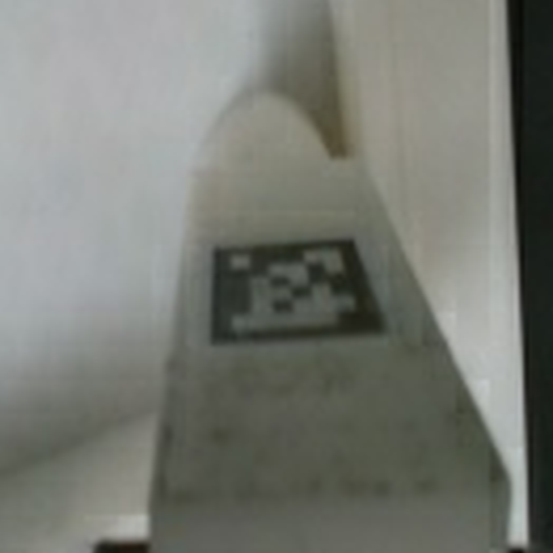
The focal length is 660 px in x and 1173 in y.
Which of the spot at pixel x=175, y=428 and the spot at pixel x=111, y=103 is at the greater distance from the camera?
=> The spot at pixel x=111, y=103.
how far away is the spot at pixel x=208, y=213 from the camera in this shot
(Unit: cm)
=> Approx. 9.7 centimetres.
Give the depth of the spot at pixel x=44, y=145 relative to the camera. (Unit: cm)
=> Approx. 13.9 centimetres.
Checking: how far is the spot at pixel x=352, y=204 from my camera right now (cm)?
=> Approx. 9.9 centimetres.
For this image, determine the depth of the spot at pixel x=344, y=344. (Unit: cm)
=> Approx. 7.4 centimetres.
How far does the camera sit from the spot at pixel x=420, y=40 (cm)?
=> Approx. 11.8 centimetres.
